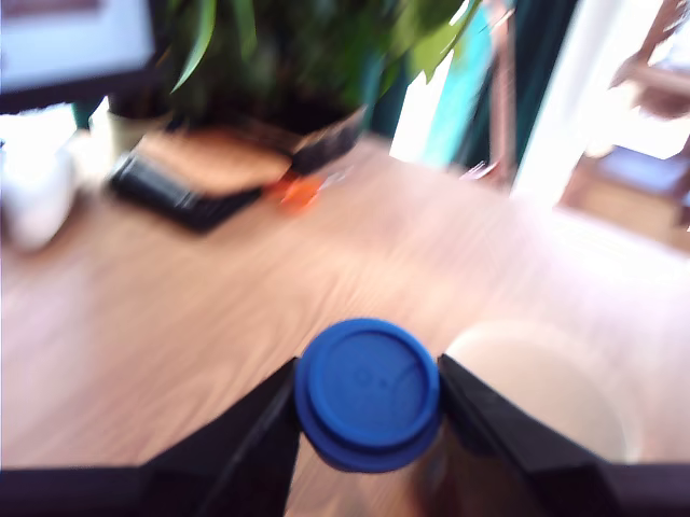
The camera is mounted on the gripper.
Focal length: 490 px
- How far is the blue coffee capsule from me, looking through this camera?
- Its depth is about 10.6cm.
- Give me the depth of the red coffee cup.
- The camera is 24.5cm from the red coffee cup.
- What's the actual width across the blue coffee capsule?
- Close to 3.1cm.
